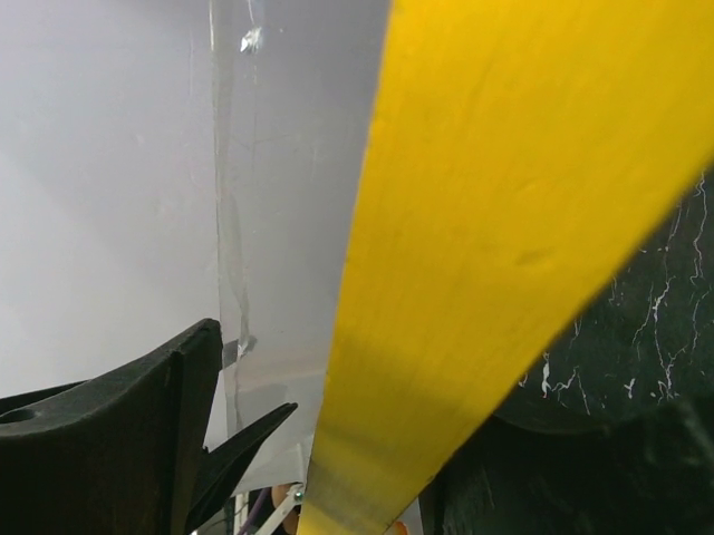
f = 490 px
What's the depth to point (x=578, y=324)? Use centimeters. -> 40.8cm.
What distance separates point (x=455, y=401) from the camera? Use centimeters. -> Maybe 8.0cm.
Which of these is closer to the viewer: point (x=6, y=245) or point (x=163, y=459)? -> Point (x=163, y=459) is nearer.
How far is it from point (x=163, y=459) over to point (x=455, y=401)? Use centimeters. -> Close to 5.9cm.
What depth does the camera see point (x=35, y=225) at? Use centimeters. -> Approximately 72.1cm.
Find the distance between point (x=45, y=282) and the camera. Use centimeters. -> The camera is 74.9cm from point (x=45, y=282).
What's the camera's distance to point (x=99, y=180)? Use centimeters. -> About 72.3cm.
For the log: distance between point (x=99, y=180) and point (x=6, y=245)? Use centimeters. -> Roughly 18.0cm in a straight line.
